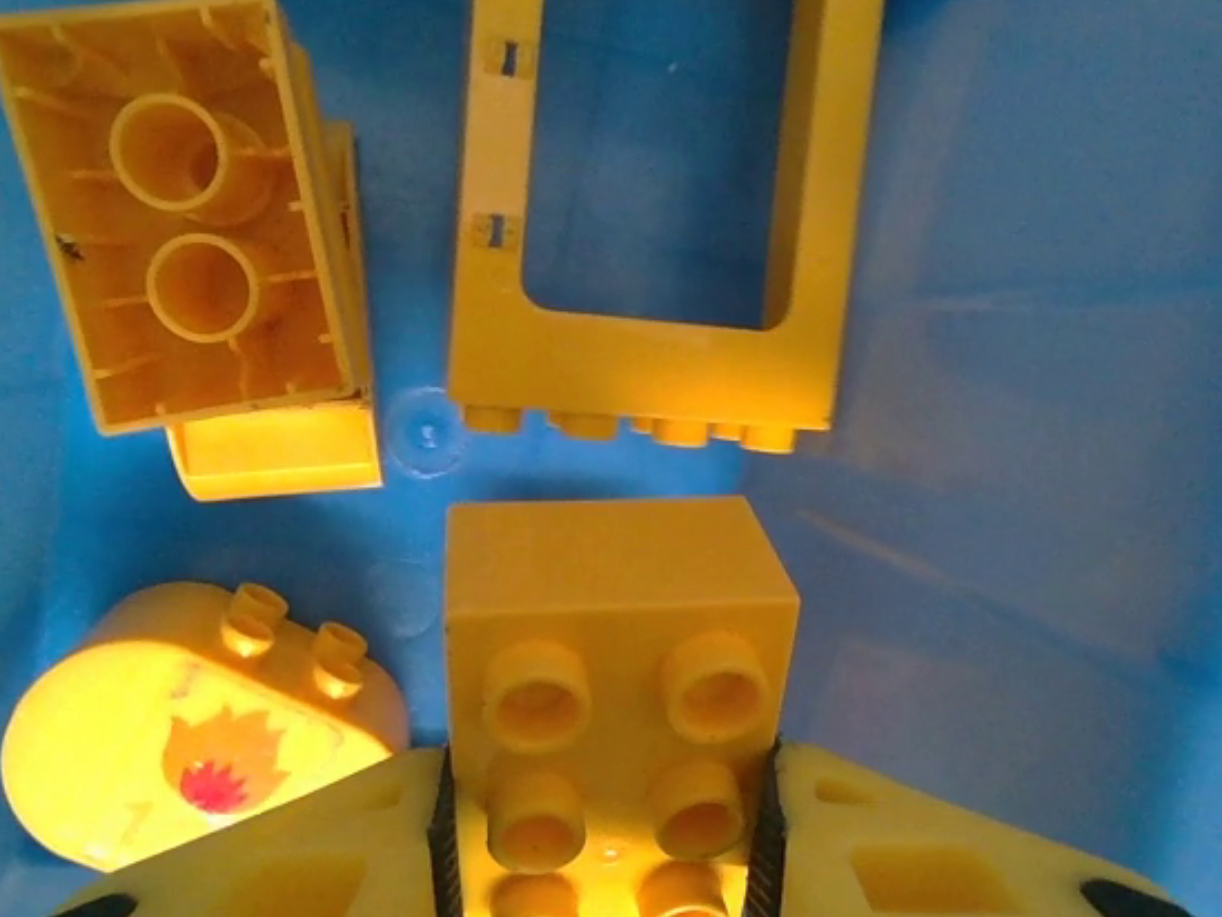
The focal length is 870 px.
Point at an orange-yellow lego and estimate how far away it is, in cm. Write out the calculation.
Pixel: (617, 630)
Endpoints: (453, 739), (775, 731)
Span in the image = sqrt((775 - 453)**2 + (739 - 731)**2) = 322 px
Actual span ~ 3.1 cm
Distance from the camera = focal length * actual span / span in the image = 870 * 3.1 / 322 = 8.4 cm
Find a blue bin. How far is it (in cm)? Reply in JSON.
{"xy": [1033, 537], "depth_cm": 9.8}
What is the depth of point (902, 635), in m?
0.12
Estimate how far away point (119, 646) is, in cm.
12.8
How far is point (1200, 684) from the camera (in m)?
0.08
